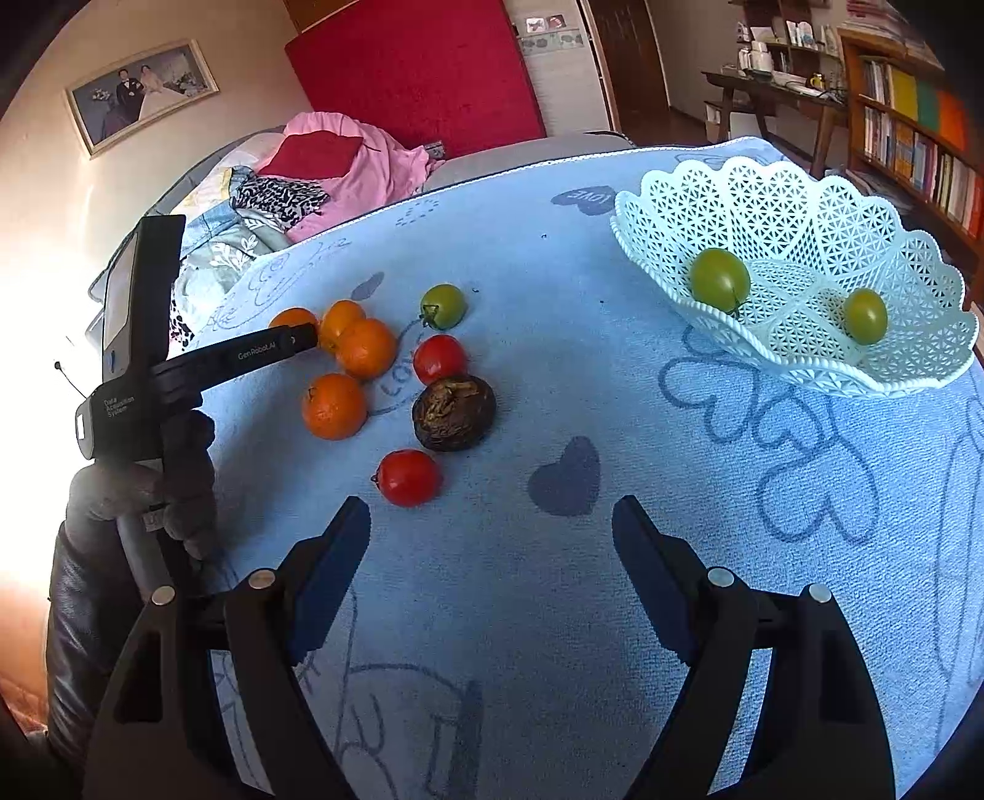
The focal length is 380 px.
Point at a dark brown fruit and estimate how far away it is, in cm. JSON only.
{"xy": [456, 409], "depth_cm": 16.9}
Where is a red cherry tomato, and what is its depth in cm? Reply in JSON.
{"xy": [408, 476], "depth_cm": 15.6}
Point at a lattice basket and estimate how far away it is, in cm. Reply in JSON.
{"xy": [664, 229], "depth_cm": 19.6}
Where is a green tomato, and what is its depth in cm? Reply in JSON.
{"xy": [719, 276], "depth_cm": 15.5}
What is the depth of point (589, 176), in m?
0.346
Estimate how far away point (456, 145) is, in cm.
242.4
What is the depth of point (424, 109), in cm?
221.2
